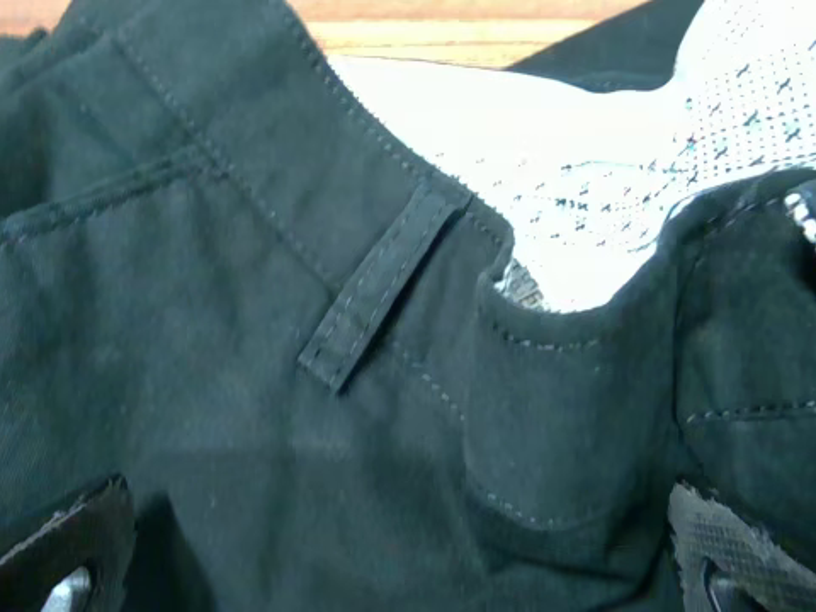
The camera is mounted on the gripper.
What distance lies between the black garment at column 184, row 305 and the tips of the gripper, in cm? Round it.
about 6 cm

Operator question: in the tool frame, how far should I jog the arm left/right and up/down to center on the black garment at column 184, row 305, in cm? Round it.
4 cm left, then 2 cm up

